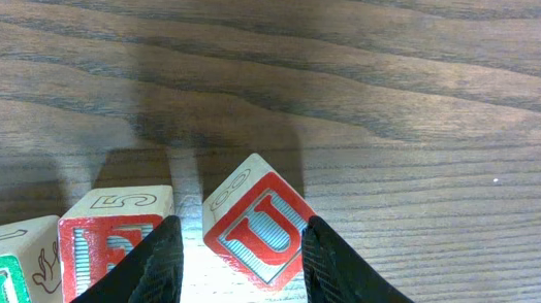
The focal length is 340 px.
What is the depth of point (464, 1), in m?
0.133
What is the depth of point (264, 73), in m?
0.126
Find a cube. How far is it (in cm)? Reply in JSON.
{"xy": [117, 214], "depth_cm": 9.6}
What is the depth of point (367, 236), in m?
0.137
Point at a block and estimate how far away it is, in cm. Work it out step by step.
Location: (256, 211)
Endpoints: (226, 261), (296, 192)
Size in the image = √((296 - 226)² + (261 - 192)²) = 98 px
Physical size ≈ 2.9 cm
Depth = focal length · physical size / size in the image = 340 · 2.9 / 98 = 10.1 cm
